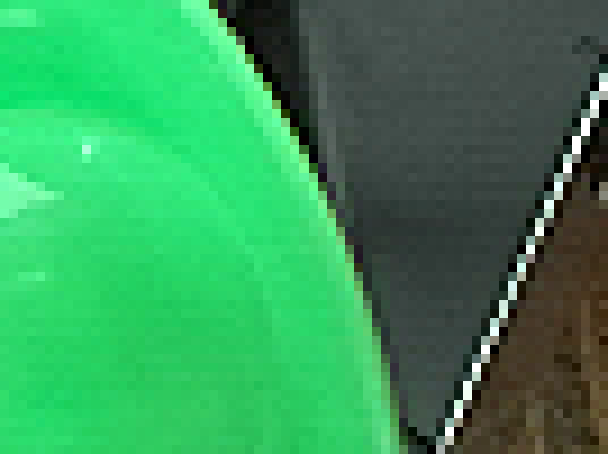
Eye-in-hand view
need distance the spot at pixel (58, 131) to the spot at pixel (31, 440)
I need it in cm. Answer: 6.5
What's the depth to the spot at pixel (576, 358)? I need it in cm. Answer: 77.7
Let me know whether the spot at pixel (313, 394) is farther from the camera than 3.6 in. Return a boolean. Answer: true
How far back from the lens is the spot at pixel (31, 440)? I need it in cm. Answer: 16.8
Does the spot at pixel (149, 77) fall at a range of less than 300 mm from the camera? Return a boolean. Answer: true
